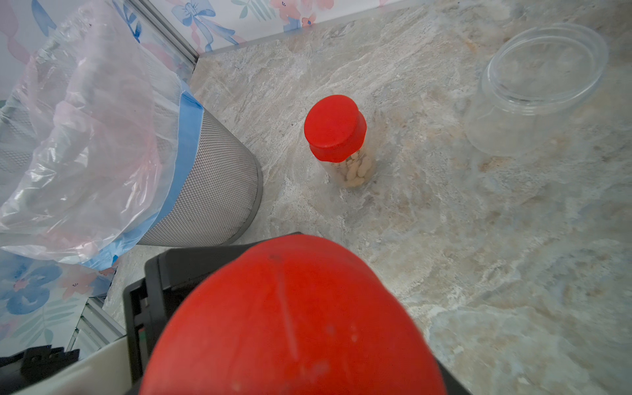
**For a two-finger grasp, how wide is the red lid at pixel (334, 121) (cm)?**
About 6 centimeters.

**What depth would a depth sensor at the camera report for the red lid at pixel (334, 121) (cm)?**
About 25 centimeters.

